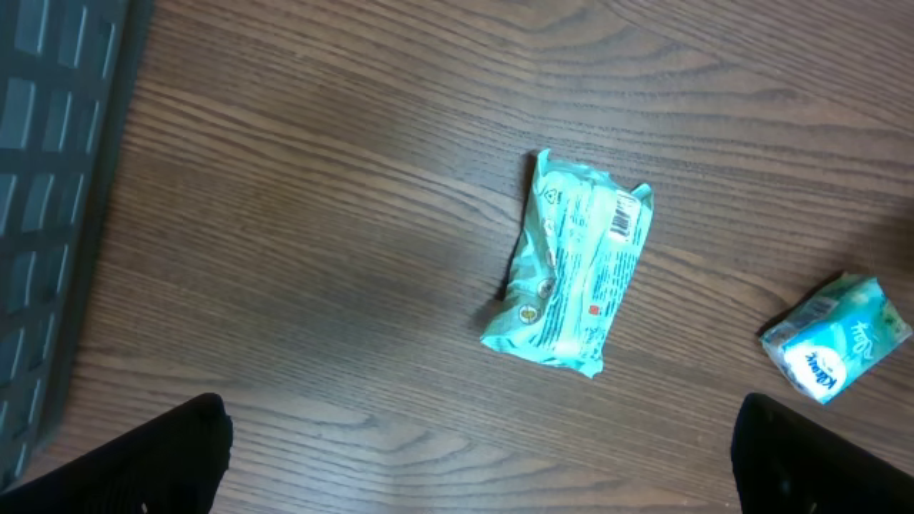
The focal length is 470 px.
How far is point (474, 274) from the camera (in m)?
0.295
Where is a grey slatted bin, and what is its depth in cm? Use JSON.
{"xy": [72, 40], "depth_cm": 18.9}
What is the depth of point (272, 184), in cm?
27.7
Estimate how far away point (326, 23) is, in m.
0.266
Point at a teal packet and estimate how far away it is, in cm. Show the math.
Position in the image: (586, 216)
Edge pixels: (540, 362), (600, 172)
Span in pixels = √((600 − 540)² + (362 − 172)²) = 199 px
Real span ≈ 11.9 cm
Distance from the camera = focal length × real span / span in pixels = 470 × 11.9 / 199 = 28.1 cm
